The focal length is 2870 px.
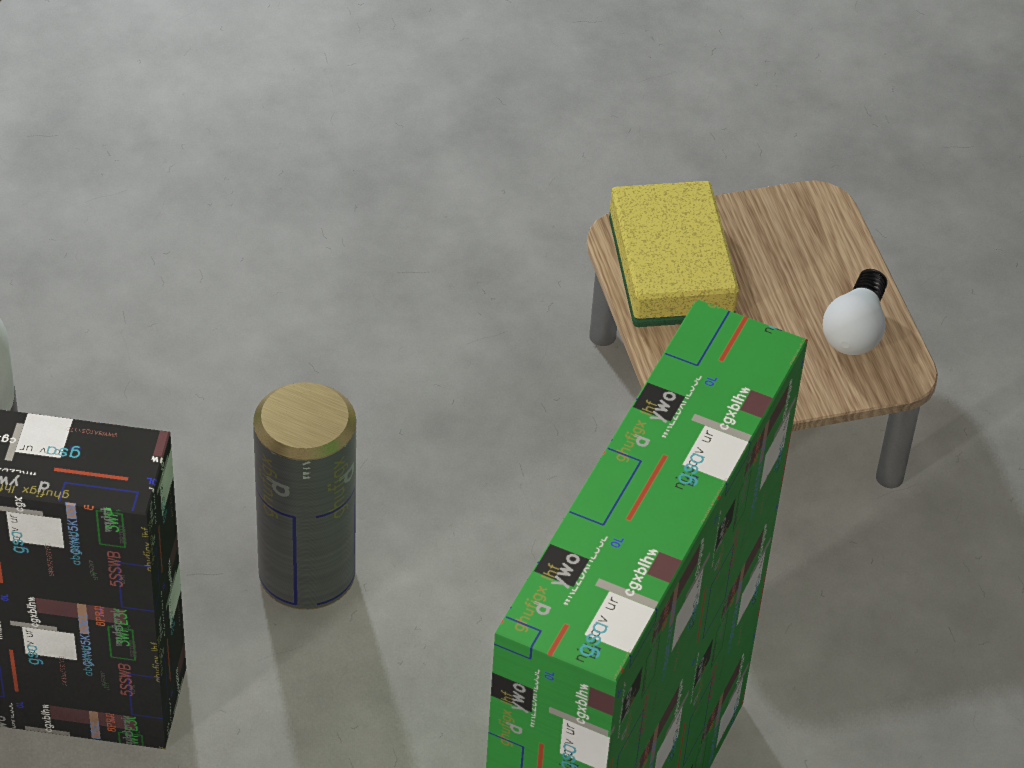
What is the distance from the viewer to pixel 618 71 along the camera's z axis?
6.117ft

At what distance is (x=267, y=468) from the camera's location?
147.9 centimetres

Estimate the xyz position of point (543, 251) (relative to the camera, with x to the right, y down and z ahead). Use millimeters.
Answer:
(19, -81, 1752)

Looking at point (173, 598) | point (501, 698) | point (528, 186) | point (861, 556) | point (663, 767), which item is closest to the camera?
point (501, 698)

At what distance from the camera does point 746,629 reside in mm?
1452

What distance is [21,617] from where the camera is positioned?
1.426 m

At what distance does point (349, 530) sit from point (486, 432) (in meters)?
0.152

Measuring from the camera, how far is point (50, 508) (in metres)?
1.358

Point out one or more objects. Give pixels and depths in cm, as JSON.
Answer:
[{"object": "bulb", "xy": [857, 315], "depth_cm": 156.2}, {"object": "sponge", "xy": [671, 250], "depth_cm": 159.9}]

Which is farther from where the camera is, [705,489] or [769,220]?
[769,220]

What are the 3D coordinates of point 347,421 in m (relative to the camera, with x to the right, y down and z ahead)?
(-0.085, 0.019, 1.475)

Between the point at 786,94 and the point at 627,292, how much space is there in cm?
30.9

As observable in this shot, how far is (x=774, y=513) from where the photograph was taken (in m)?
1.405

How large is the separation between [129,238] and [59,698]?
368 mm

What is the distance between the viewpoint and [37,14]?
1.877 m

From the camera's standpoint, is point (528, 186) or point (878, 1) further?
point (878, 1)

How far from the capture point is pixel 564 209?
1.777m

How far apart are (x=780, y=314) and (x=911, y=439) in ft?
0.335
